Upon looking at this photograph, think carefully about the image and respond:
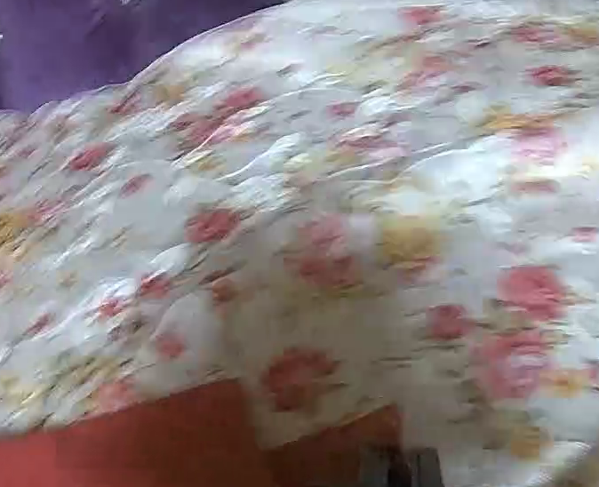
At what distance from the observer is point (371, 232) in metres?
0.26

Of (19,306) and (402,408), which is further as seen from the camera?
(19,306)

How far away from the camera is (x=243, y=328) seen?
0.23 m

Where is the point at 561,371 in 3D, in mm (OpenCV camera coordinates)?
(85, 41, 201)

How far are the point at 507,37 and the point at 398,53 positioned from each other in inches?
2.59

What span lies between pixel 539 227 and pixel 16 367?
0.21 meters

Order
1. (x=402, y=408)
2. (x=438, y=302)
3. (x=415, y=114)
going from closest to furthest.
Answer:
(x=402, y=408) → (x=438, y=302) → (x=415, y=114)

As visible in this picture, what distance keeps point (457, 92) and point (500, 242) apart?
4.17 inches

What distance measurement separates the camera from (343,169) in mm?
290

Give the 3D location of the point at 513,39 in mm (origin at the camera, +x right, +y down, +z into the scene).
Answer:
(120, -121, 361)

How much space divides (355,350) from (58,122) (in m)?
0.27

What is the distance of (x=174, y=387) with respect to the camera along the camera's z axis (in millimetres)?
219

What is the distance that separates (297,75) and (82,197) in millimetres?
137

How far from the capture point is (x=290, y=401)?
210 millimetres

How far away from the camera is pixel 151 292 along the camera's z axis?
26.0cm

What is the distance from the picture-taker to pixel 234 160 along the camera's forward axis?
0.32 metres

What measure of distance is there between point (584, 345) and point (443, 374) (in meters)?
0.05

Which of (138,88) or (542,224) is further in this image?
(138,88)

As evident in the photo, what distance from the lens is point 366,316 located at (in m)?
0.23

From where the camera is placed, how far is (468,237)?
248mm

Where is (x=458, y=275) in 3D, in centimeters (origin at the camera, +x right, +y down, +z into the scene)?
(5.7, 1.1, 23.6)

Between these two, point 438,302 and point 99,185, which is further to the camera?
point 99,185

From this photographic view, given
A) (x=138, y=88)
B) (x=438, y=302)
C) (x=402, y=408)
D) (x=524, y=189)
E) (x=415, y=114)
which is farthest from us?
(x=138, y=88)
